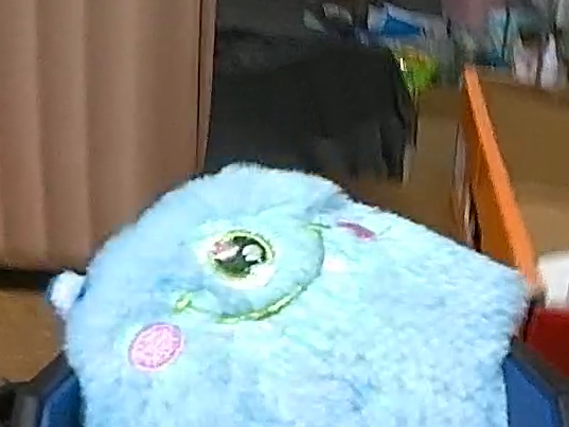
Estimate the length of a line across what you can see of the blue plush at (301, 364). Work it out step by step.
Actual span ≈ 7.1 cm
Edge pixels: (74, 373), (506, 356)
Span in pixels = √((506 - 74)² + (373 - 356)²) = 432 px
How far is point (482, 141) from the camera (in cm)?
31.2
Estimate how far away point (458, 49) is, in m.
2.54
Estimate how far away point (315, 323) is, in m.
0.12
